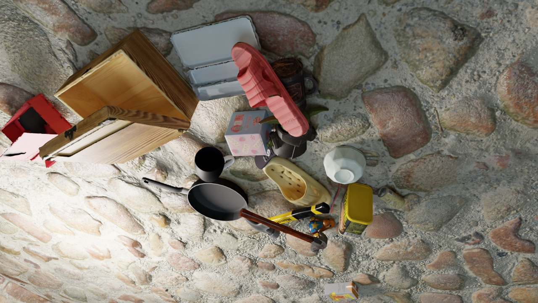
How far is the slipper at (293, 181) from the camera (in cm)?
115.1
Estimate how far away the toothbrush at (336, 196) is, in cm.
118.4
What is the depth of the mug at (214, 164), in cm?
114.3
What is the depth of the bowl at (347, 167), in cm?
105.7
